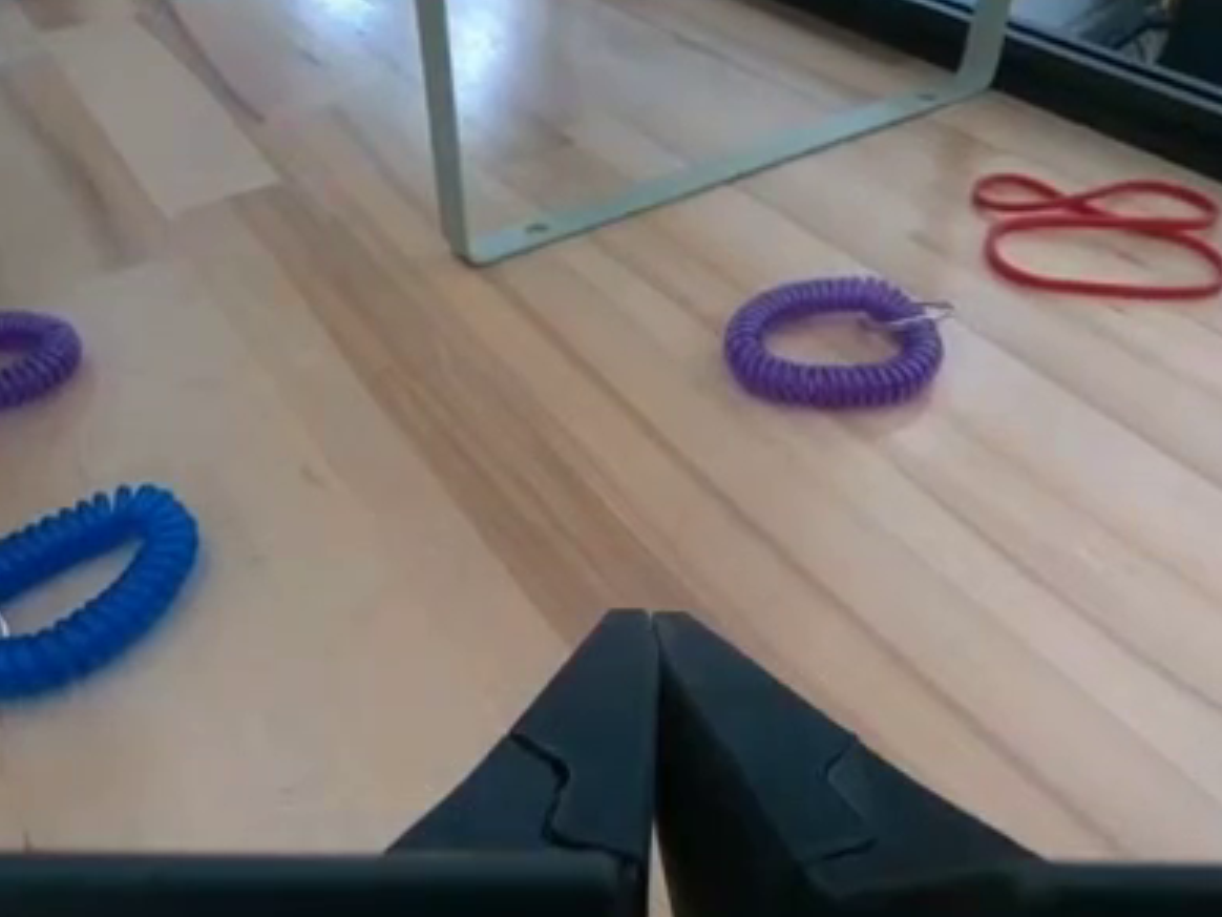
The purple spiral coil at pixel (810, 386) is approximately 5.3 centimetres in width.
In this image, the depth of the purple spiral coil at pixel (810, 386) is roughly 24.5 centimetres.
